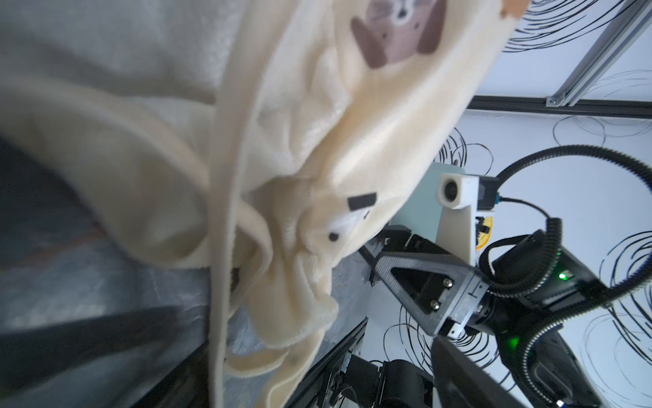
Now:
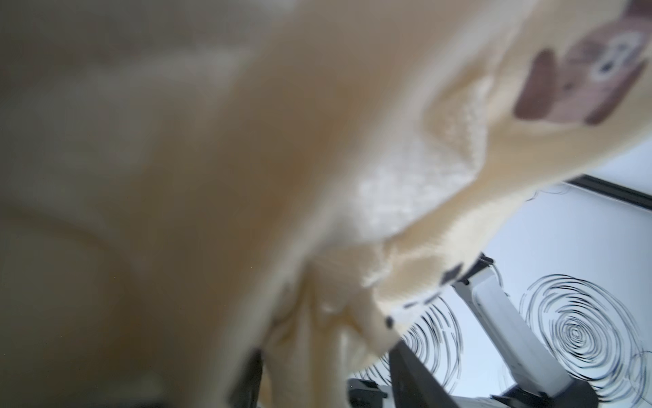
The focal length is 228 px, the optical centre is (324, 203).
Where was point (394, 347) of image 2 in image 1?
on the gripper
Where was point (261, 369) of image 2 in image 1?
moved
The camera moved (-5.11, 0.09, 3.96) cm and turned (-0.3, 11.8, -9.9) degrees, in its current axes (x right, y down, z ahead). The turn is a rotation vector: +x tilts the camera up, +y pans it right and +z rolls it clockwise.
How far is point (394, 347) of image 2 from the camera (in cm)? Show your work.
Match in image 1: it moves with the camera, so can't triangulate
Depth ≈ 8.3 cm
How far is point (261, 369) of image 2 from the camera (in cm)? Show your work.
Match in image 1: it moved, so can't triangulate
Depth ≈ 7.9 cm
